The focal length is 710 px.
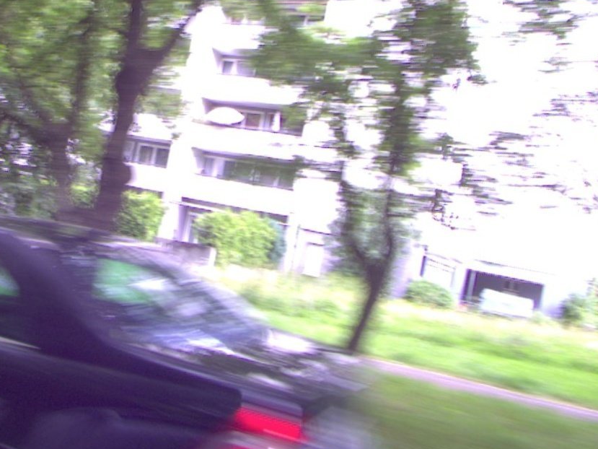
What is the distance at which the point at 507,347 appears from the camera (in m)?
14.2

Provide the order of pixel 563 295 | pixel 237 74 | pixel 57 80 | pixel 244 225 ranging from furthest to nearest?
pixel 563 295 → pixel 237 74 → pixel 244 225 → pixel 57 80

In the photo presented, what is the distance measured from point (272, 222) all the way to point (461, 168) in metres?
25.4

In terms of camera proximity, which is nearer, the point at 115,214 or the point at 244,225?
the point at 115,214

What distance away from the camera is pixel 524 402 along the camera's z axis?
997 cm

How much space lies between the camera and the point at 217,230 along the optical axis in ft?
91.3

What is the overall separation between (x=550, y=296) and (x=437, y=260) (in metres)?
9.67

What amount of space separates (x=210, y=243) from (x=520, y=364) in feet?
53.5

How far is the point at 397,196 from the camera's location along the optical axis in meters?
7.74

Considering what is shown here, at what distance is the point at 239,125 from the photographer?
127 ft

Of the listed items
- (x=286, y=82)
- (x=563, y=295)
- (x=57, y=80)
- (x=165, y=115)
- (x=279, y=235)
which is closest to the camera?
(x=286, y=82)

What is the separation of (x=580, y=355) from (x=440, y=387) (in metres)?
6.19

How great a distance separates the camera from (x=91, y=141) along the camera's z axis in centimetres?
1059

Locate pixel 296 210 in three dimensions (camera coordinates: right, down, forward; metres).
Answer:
(-0.24, -0.68, 35.28)

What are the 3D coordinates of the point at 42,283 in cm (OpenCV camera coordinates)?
(-96, 21, 255)

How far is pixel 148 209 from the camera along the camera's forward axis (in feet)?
91.7

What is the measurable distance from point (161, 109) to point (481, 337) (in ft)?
26.2

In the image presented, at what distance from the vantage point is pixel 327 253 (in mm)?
29516

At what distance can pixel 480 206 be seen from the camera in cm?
699

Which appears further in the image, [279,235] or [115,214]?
[279,235]

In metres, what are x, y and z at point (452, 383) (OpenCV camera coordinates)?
(2.11, 2.16, 10.68)

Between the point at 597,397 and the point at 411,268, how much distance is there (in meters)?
22.5

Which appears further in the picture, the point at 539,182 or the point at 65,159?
the point at 539,182
